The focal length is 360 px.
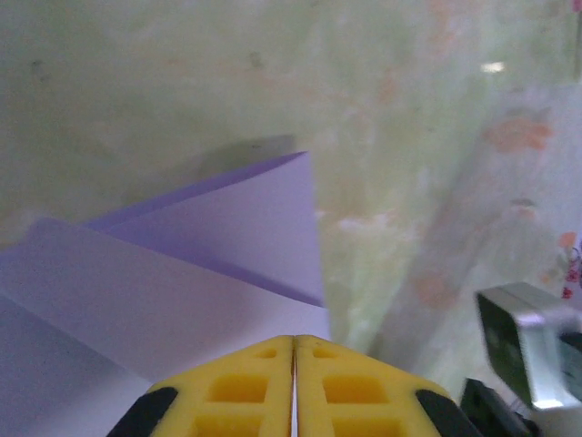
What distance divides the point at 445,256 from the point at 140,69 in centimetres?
19.5

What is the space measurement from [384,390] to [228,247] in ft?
0.184

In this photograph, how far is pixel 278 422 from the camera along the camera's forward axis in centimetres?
5.5

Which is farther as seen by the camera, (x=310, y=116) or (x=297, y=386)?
(x=310, y=116)

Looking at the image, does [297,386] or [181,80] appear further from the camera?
[181,80]

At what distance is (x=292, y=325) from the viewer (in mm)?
127

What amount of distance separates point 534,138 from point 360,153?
241 millimetres

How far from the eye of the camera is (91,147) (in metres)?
0.077

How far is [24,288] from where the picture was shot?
0.070 m

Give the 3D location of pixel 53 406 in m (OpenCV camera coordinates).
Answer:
(-0.054, 0.043, 0.080)

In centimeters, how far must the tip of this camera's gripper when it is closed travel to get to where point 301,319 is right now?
3.5

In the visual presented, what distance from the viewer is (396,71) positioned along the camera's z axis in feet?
0.481

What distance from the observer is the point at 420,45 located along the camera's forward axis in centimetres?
15.5

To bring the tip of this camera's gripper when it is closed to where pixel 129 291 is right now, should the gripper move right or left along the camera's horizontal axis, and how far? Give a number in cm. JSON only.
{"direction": "left", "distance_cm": 3.9}

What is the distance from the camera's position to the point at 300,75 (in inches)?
4.43

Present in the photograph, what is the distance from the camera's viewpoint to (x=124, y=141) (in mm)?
81

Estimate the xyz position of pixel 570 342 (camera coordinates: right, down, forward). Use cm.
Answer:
(10.2, 4.5, 12.9)

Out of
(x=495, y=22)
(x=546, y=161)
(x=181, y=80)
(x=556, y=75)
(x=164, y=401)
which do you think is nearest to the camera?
(x=164, y=401)

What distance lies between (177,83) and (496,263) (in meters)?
0.291

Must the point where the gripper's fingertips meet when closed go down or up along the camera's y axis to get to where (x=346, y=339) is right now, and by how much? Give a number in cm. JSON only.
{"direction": "down", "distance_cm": 2.4}

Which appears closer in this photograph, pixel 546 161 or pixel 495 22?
pixel 495 22

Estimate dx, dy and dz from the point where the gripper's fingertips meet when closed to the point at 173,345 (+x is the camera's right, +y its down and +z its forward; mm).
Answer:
(-33, 4, 0)

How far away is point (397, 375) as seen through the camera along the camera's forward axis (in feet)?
0.226

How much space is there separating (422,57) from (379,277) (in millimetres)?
101

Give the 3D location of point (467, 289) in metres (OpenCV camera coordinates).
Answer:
(0.127, 0.051, 0.256)

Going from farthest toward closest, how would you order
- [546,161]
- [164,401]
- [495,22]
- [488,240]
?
[546,161]
[488,240]
[495,22]
[164,401]

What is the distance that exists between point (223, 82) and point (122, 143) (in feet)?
0.103
